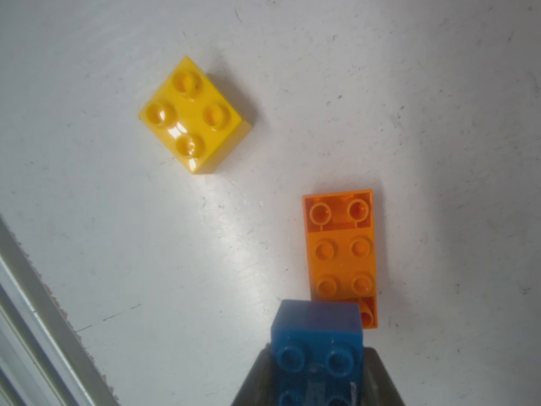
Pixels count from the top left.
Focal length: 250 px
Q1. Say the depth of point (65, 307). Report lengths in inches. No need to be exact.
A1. Roughly 6 in.

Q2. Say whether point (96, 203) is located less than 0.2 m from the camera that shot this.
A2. Yes.

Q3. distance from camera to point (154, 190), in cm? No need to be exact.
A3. Roughly 13 cm.

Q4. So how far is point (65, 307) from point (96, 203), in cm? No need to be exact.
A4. Roughly 6 cm.

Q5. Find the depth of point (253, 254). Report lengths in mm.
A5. Roughly 130 mm.

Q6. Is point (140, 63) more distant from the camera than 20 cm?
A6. No.

